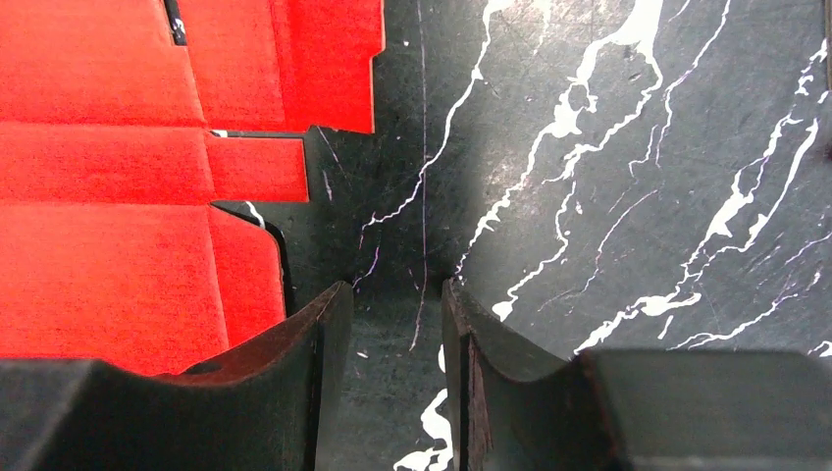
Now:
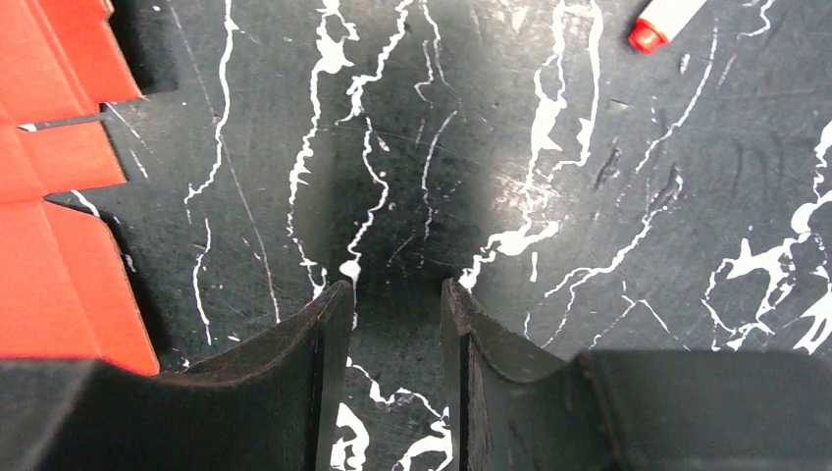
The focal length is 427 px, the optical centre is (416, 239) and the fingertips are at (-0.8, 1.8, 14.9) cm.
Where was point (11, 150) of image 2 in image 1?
[193, 152]
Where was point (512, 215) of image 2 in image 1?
[665, 283]
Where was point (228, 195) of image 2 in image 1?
[409, 229]
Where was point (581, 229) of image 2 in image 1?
[718, 302]
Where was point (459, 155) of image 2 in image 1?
[642, 227]
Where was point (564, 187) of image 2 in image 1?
[720, 267]
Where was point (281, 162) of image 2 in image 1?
[475, 207]
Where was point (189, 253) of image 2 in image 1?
[348, 275]
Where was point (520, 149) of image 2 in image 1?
[697, 231]
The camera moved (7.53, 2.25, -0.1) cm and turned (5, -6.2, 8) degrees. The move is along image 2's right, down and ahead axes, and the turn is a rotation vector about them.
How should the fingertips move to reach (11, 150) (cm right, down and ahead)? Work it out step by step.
Same point in image 1: (193, 152)
Lens distortion: small
Corrected for the turn = (193, 152) rotated by (-5, 6.2, -8) degrees = (244, 220)
Shift in x = 244 − 11 = 233 px
Pixels from centre = 244 − 416 = -172 px
Depth = (focal length × move right − pixels from centre × move ahead) / shift = (427 × 7.53 − (-172) × (-0.1)) / 233 = (3215.31 − 17.2) / 233 = 3198.11 / 233 = 13.7 cm
Right of the camera ≈ -13.2 cm
Down from the camera ≈ -2.9 cm
From the fingertips = (right, down, depth) − fingertips = (-13.2, -2.9, 13.7) − (-0.8, 1.8, 14.9) = (-12.4, -4.7, -1.2) cm
If I closed now, would that point be between the fingertips? no
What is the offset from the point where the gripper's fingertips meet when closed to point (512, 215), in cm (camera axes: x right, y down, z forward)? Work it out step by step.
Same point in image 1: (665, 283)
Lens distortion: small
Corrected for the turn = (665, 283) rotated by (-5, 6.2, -8) degrees = (741, 284)
Shift in x = 741 − 512 = 229 px
Pixels from centre = 741 − 416 = 325 px
Depth = (focal length × move right − pixels from centre × move ahead) / shift = (427 × 7.53 − 325 × (-0.1)) / 229 = (3215.31 − (-32.5)) / 229 = 3247.81 / 229 = 14.2 cm
Right of the camera = (x − centre x) × depth / focal length = (512 − 416) × 14.2 / 427 = 3.2 cm
Down from the camera = (y − centre y) × depth / focal length = (215 − 239) × 14.2 / 427 = -0.8 cm
From the fingertips = (right, down, depth) − fingertips = (3.2, -0.8, 14.2) − (-0.8, 1.8, 14.9) = (4.0, -2.6, -0.7) cm
If I closed now, would that point be between the fingertips? no
